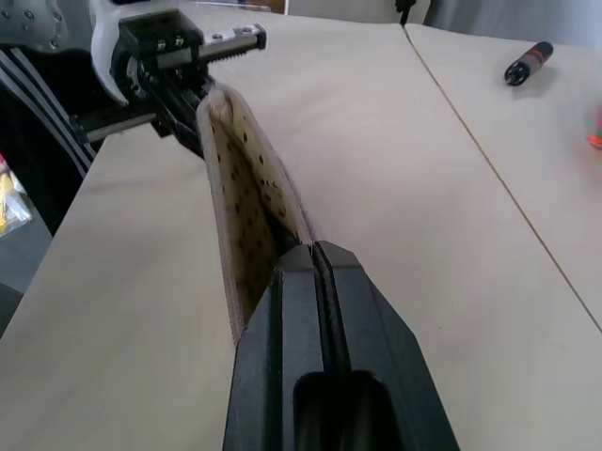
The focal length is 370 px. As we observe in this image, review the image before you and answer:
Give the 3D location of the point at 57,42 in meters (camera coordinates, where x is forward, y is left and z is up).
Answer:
(0.274, 0.179, 0.138)

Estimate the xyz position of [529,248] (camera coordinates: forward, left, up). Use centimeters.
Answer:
(30.3, -19.2, -1.8)

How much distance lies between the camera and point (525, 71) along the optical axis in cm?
49.6

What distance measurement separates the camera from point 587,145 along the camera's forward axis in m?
0.413

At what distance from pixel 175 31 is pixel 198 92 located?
0.110 feet

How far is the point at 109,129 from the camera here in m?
0.202

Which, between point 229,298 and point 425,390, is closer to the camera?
point 425,390

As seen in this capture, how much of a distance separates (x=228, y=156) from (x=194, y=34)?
0.337 feet

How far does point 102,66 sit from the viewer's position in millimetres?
207

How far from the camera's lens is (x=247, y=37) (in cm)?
22.9

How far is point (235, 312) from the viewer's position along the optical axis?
0.374ft

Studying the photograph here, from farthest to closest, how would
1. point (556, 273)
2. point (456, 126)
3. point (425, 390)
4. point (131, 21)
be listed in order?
point (456, 126), point (556, 273), point (131, 21), point (425, 390)

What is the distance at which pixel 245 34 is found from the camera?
0.227 m

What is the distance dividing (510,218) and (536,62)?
1.063ft

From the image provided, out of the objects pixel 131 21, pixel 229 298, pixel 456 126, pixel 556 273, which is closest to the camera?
pixel 229 298

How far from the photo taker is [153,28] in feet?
0.629

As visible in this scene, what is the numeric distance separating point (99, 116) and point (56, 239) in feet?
0.355

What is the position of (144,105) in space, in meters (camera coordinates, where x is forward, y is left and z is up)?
(0.212, 0.088, 0.069)

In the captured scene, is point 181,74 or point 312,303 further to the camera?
point 181,74

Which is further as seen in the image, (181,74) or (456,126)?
(456,126)

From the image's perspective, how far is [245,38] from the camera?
228mm

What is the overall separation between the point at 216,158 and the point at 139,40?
9.5cm
